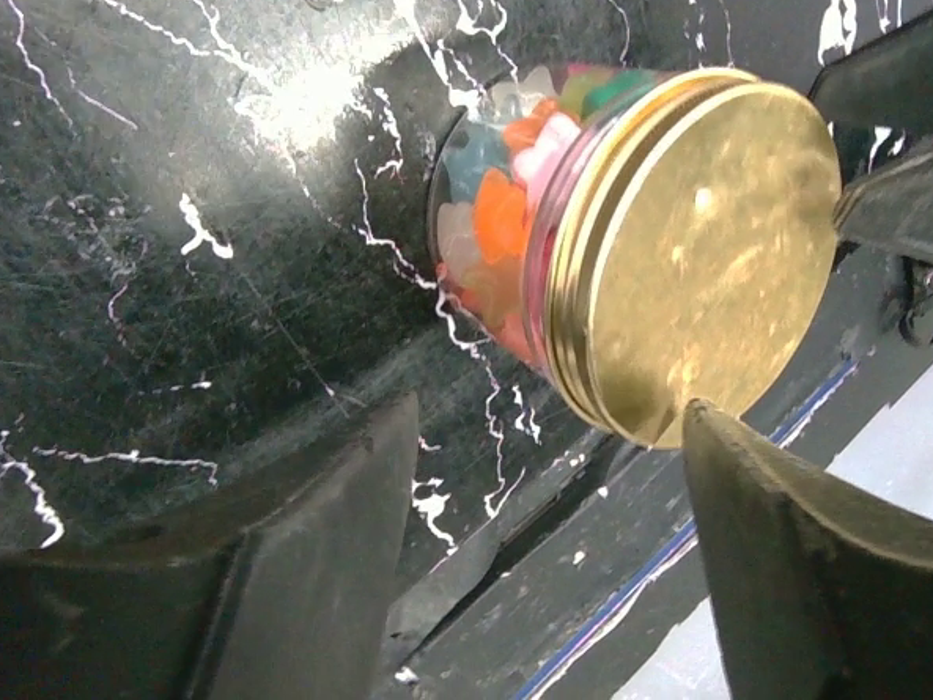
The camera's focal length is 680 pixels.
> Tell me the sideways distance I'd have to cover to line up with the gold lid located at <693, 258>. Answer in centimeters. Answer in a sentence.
Centering the tool tip on the gold lid located at <693, 258> calls for a sideways translation of 3.0cm right.
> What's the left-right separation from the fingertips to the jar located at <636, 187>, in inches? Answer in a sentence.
I need to move sideways to line up with the jar located at <636, 187>, and the move is 0.7in right.
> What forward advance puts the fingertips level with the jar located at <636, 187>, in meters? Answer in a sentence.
The jar located at <636, 187> lies ahead of the gripper tips, along the gripper axis, by 0.016m.
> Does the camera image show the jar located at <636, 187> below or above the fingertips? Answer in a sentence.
In the camera image, the jar located at <636, 187> is above the fingertips.
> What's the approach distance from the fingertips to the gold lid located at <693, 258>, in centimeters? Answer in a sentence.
Ignoring sideways offset, the gold lid located at <693, 258> is ahead of the fingertips along the tool axis by 1.8cm.
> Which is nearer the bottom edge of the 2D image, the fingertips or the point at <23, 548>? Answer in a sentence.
The point at <23, 548> is closer to the bottom edge than the fingertips.
